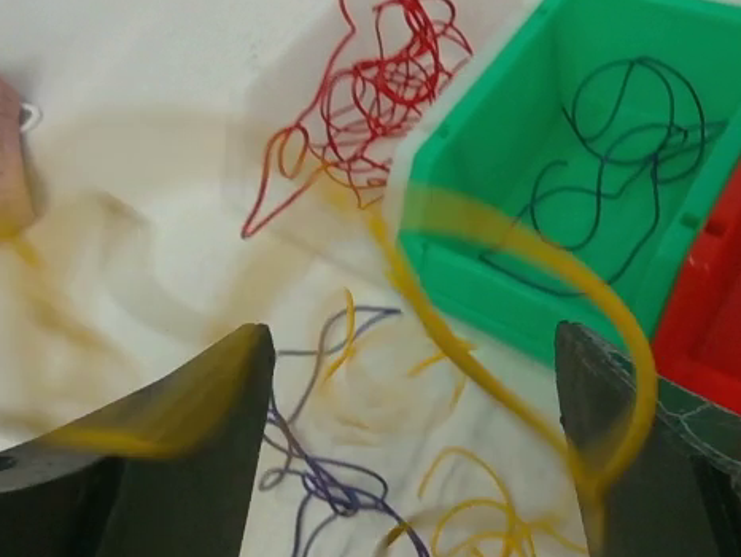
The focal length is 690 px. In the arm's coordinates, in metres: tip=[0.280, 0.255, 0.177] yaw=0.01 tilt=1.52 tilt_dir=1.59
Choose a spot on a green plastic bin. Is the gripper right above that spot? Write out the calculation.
Green plastic bin: pixel (624, 46)
Where the gripper would land: (502, 533)
Offset right in the image ≈ 0.087 m
Offset up in the image ≈ 0.221 m
Image right, in the arm's axes = (cos(yaw), sin(yaw)) = (cos(0.01), sin(0.01)) = (1.000, 0.010)
Image up, in the arm's axes = (-sin(yaw), cos(yaw)) = (-0.010, 1.000)
Move = offset right * image right + offset up * image up = 0.087 * (1.000, 0.010) + 0.221 * (-0.010, 1.000) = (0.085, 0.222) m
New position = tip + move = (0.280, 0.255) + (0.085, 0.222) = (0.365, 0.477) m
Length of the move = sqrt(0.085^2 + 0.222^2) = 0.238 m
Lined up (within 0.02 m)? 0.238 >= 0.02, so no
